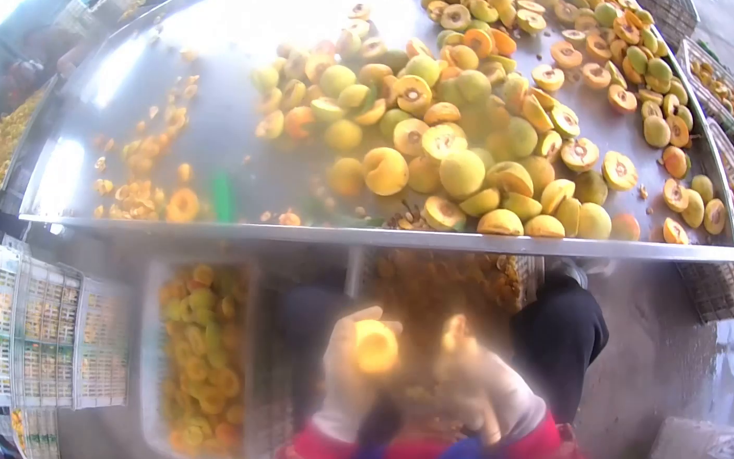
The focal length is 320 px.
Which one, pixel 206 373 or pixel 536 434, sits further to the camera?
pixel 206 373

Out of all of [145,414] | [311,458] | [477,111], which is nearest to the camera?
[311,458]

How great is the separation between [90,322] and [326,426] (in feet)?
3.402

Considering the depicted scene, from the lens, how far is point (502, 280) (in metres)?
0.635

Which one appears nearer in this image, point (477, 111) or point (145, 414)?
point (477, 111)

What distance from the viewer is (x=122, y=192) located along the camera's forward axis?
639 millimetres

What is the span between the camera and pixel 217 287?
2.386 ft

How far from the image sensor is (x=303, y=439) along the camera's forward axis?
1.002 feet

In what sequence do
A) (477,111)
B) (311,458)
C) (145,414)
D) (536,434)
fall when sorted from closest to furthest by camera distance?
1. (536,434)
2. (311,458)
3. (477,111)
4. (145,414)

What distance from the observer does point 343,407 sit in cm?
31.9

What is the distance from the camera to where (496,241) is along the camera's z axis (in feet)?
1.239

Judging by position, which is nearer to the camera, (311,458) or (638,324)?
(311,458)

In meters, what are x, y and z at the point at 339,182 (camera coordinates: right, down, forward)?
(-0.042, -0.071, 0.485)

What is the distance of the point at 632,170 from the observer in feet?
1.213

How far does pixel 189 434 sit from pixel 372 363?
0.556 m

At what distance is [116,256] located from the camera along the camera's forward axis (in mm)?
1262

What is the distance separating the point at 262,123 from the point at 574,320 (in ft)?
1.906

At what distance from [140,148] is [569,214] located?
0.927 m

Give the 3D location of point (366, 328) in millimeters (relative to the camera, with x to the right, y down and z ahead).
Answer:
(0, 116, 366)

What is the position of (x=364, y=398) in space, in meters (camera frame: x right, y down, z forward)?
(-0.001, 0.192, 0.331)

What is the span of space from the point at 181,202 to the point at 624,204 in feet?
2.539

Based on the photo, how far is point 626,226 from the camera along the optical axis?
0.357 meters

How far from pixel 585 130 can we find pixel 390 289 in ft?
1.708
